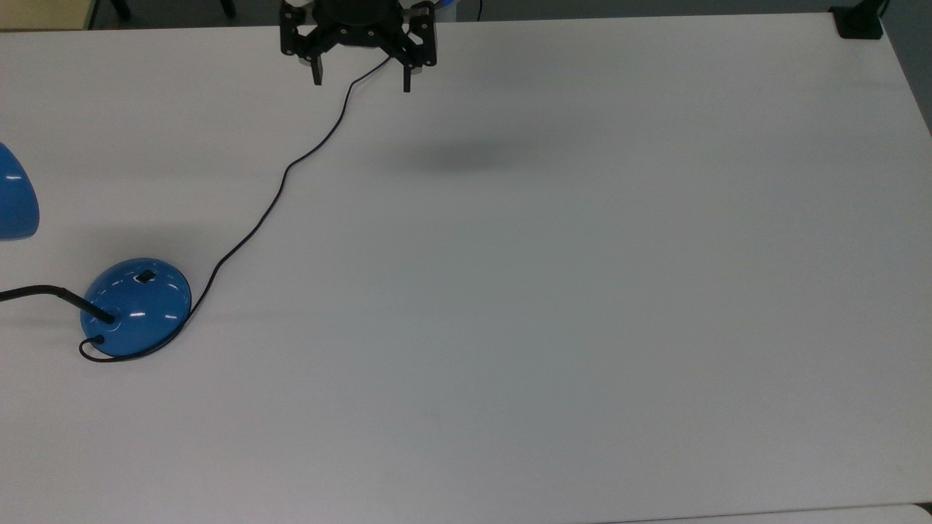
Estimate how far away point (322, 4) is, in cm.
56.3
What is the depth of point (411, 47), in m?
0.652
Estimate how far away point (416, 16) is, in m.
0.602
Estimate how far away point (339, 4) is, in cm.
54.8
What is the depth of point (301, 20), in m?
0.605
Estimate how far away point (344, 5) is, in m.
0.550
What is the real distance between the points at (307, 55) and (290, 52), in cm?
1.7
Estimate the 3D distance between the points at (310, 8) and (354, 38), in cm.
4.8
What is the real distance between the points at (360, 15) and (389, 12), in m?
0.029
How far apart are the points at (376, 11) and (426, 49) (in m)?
0.080
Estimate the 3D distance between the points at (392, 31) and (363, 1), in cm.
6.7
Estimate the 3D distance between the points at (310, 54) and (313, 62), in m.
0.012
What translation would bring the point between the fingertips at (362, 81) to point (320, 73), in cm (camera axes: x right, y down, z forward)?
-4.1, -0.3, -1.5
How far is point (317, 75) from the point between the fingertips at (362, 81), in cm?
4.9
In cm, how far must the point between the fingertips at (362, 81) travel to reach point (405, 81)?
5.0
